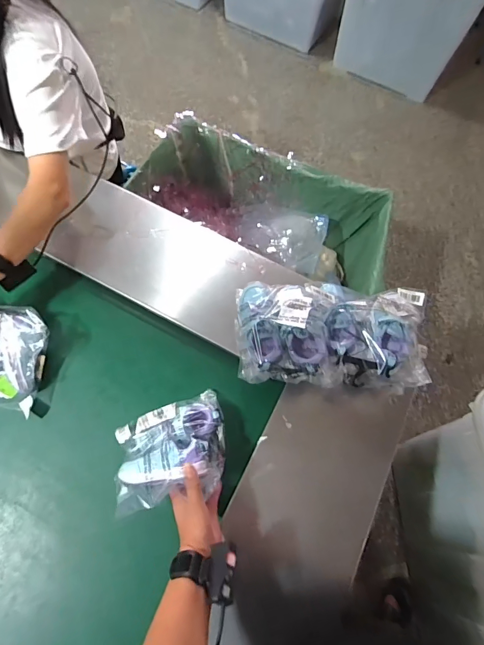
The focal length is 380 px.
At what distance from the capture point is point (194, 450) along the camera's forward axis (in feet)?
2.087

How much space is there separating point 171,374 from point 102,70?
82.86 inches

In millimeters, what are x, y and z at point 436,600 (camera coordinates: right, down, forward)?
(620, 889, 1223)

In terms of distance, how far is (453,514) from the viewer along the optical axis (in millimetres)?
1027

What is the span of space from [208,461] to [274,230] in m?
0.839

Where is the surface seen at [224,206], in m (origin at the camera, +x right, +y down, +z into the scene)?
(-0.063, -0.419, 1.384)

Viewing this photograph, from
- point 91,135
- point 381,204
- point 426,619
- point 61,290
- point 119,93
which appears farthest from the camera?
point 119,93

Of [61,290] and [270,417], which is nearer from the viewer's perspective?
[270,417]

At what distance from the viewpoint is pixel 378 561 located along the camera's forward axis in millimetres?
1345

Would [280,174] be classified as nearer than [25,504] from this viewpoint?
No

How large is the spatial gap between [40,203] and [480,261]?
6.303 ft

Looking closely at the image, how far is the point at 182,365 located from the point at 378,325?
0.399 metres

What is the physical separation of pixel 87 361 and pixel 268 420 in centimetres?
39.2

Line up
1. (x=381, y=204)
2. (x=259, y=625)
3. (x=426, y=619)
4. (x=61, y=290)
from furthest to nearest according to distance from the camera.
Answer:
(x=426, y=619) → (x=381, y=204) → (x=61, y=290) → (x=259, y=625)

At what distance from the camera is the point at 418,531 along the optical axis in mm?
1243

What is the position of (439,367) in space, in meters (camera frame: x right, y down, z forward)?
(0.887, 0.202, 1.716)

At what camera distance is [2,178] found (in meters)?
0.959

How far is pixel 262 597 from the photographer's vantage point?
0.655 metres

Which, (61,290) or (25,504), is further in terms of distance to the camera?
(61,290)

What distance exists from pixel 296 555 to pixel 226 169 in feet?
3.598

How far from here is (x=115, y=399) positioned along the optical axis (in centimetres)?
77.1

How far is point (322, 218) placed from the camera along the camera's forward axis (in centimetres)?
118.5

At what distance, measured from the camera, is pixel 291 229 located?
48.70 inches
